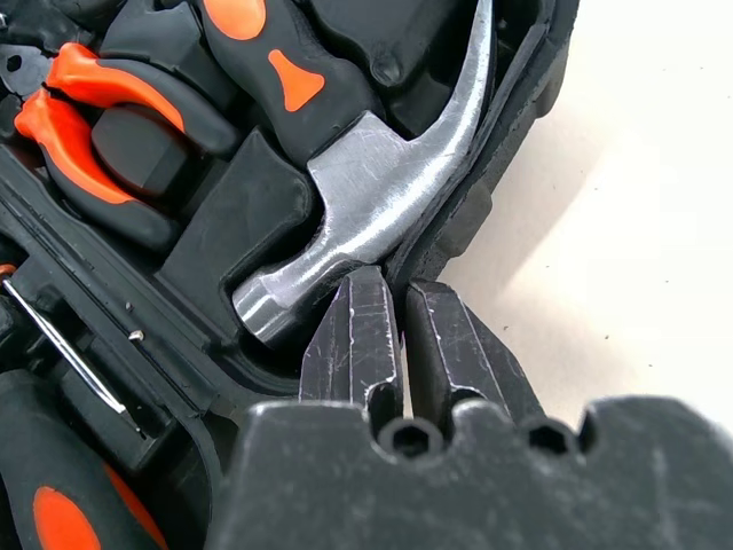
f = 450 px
(1) whether the spot at pixel [42, 64] is farther from the viewer than the hammer at [367, 195]
Return a boolean.
Solution: True
(2) The spot at pixel [57, 442] is how far from the camera?
Solution: Around 13.0 cm.
(3) the depth at the spot at pixel [449, 385]?
Solution: I'd say 6.5 cm.
(4) Would you say the spot at pixel [320, 305] or the spot at pixel [444, 366] is farther from the camera?
Solution: Farther: the spot at pixel [320, 305]
